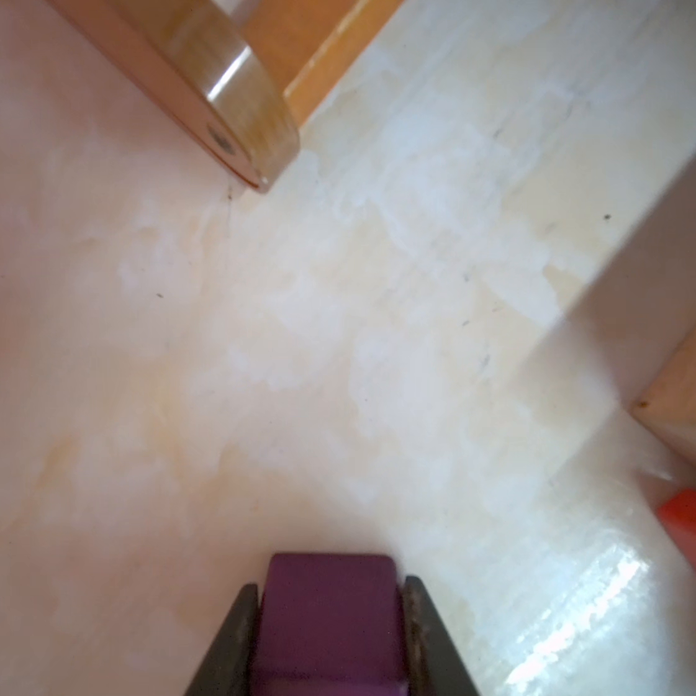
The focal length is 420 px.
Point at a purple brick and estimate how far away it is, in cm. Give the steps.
Position in the image: (329, 660)
Opposite edges: (255, 649), (403, 649)
Apparent size = 403 − 255 = 148 px
Actual size ≈ 2.8 cm
Depth = focal length × actual size ÷ apparent size = 420 × 2.8 ÷ 148 = 7.9 cm
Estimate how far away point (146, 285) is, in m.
0.10
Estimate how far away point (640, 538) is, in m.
0.09
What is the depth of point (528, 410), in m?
0.10
